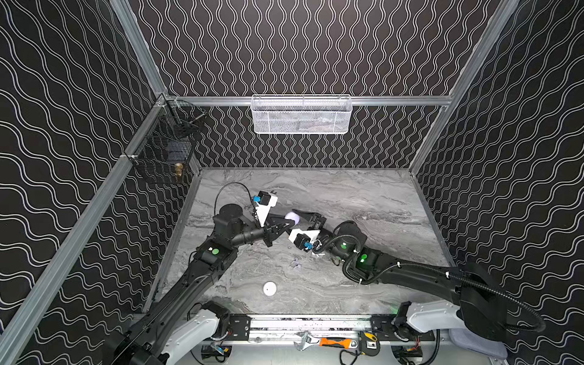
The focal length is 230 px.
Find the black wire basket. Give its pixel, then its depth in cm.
(165, 148), 93.1 cm
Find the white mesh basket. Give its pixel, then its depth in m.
(321, 117), 0.965 m
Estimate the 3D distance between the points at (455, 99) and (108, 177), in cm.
126.9
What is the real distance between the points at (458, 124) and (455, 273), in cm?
73.9
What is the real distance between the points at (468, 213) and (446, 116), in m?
0.426
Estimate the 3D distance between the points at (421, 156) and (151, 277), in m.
1.349
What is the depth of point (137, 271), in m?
0.807
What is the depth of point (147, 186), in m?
0.853
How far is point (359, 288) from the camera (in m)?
0.848
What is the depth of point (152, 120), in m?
0.838
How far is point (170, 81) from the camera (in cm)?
90.6
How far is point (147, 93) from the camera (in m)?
0.864
